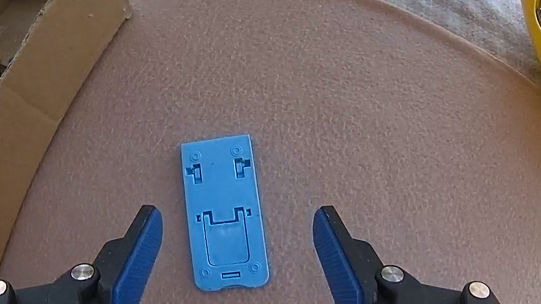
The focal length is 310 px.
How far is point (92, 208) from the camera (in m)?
0.161
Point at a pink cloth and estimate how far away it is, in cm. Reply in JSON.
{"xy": [337, 93], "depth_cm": 17.4}
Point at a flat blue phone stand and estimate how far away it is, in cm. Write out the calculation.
Pixel: (225, 217)
Opposite edges: (215, 138), (232, 287)
Apparent size = sqrt((232 - 215)^2 + (287 - 138)^2) = 150 px
Real size ≈ 7.6 cm
Depth = focal length * real size / apparent size = 310 * 7.6 / 150 = 15.7 cm
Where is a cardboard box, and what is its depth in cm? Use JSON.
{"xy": [33, 103], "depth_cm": 14.8}
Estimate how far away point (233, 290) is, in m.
0.140
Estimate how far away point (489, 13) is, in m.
0.191
